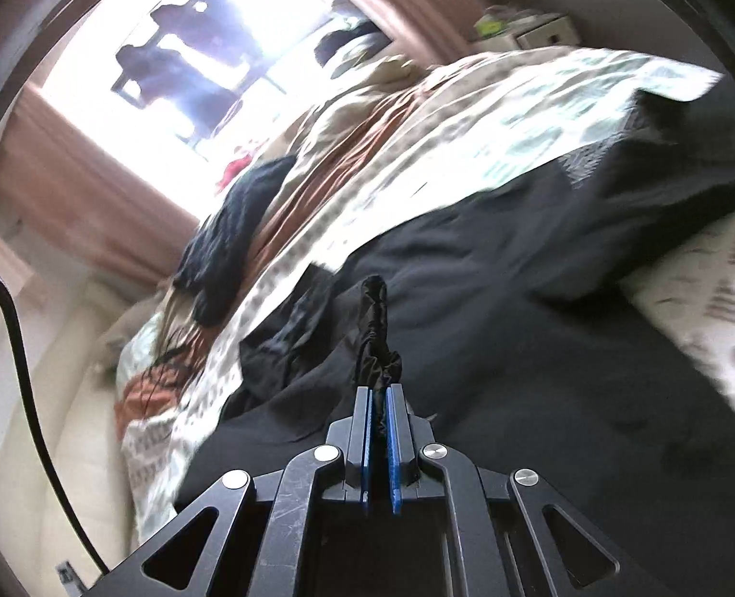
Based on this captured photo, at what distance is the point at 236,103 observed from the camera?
1318 mm

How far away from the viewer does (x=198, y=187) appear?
148.3 cm

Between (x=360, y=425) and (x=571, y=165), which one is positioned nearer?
(x=360, y=425)

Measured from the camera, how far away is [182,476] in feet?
1.38

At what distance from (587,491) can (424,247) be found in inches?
9.24

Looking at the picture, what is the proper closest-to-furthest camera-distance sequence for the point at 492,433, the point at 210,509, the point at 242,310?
the point at 210,509
the point at 492,433
the point at 242,310

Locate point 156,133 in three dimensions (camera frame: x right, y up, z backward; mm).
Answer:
(-1620, 1300, -1562)

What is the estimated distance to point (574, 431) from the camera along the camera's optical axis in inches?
4.02

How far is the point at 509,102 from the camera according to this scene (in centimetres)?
33.0

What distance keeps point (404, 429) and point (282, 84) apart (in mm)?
2390

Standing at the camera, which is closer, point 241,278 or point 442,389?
point 442,389

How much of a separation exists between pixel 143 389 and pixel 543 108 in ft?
3.71

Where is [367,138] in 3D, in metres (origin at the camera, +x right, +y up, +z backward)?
(-0.002, 0.373, -0.615)

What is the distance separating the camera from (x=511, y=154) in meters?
0.27

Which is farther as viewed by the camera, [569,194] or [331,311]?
[331,311]

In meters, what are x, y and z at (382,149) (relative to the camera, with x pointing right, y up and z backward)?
(0.026, 0.284, -0.512)

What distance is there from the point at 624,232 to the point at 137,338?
3.962 feet

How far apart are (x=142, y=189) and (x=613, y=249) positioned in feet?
5.12

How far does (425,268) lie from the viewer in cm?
25.3

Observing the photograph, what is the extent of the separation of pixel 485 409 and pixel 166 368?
87.9cm

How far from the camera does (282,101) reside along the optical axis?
5.360 ft

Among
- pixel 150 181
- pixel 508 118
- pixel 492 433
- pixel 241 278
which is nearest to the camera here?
pixel 492 433

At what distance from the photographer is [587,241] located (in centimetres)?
13.4
